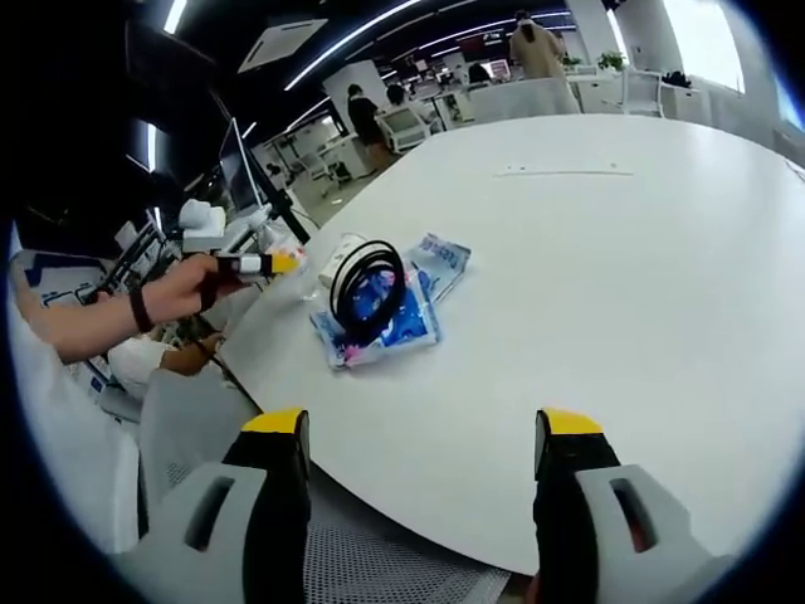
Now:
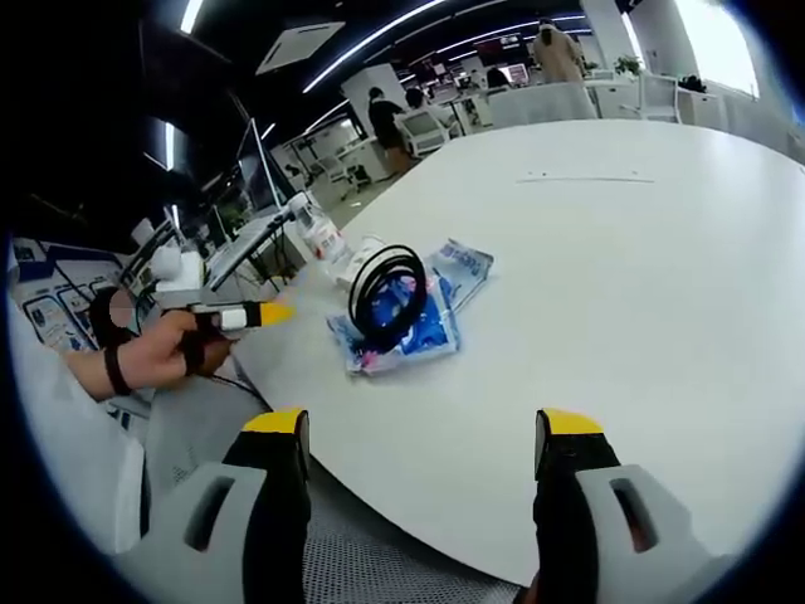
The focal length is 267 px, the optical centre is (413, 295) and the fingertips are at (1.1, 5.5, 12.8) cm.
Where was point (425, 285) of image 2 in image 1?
[403, 279]
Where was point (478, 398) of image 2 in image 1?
[459, 388]
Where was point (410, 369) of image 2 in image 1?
[391, 361]
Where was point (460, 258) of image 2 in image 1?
[439, 252]
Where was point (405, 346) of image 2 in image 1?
[386, 339]
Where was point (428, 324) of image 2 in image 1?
[407, 316]
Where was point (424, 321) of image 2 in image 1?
[403, 314]
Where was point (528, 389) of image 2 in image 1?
[510, 381]
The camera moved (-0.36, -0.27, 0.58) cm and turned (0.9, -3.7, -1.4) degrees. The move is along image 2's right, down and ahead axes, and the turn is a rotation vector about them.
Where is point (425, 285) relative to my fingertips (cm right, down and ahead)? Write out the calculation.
Match in image 1: (403, 279)
Lens distortion: small
Without the rotation = (403, 279) rotated by (-0.9, 3.7, 1.4) degrees = (421, 283)
Parallax in x = 421 − 425 = -4 px, too small to triangulate
Estimated depth ≈ 27.2 cm
Right of the camera = (x − centre x) × depth / focal length = (425 − 413) × 27.2 / 267 = 1.2 cm
Down from the camera = (y − centre y) × depth / focal length = (285 − 295) × 27.2 / 267 = -1.0 cm
From the fingertips = (right, down, depth) − fingertips = (1.2, -1.0, 27.2) − (1.1, 5.5, 12.8) = (0.1, -6.5, 14.4) cm
Is that point where the fingertips would close? no
